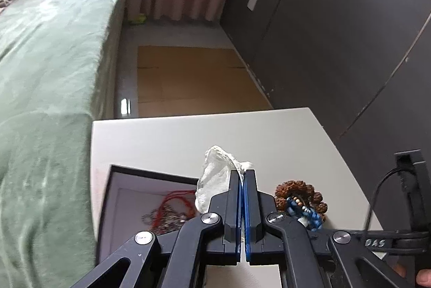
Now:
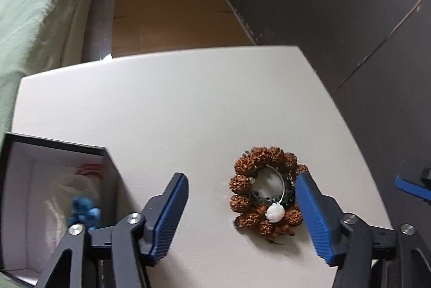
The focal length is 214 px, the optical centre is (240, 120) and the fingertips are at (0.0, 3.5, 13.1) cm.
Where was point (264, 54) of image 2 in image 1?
[282, 115]
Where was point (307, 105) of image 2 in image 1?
[318, 152]
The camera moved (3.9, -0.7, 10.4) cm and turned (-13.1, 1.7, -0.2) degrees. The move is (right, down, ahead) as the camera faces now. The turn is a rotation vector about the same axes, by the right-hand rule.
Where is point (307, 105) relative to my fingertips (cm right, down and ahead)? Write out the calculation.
In image 1: (318, 152)
Lens distortion: small
Without the rotation = (318, 152) rotated by (13.1, -1.7, 0.2) degrees = (310, 103)
Parallax in x = 310 - 307 = 3 px, too small to triangulate
Estimated depth ≈ 28.8 cm
Right of the camera ≈ 9.3 cm
Down from the camera ≈ -2.1 cm
Offset = (right, down, depth) - fingertips = (9.3, -2.1, 28.8) - (0.0, 3.5, 13.1) = (9.3, -5.6, 15.7) cm
Between the fingers? no
